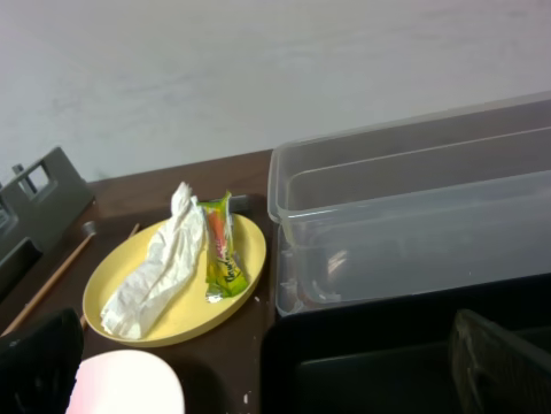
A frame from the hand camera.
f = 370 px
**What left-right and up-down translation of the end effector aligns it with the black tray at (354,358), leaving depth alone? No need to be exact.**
Right: 3 inches, then down: 5 inches

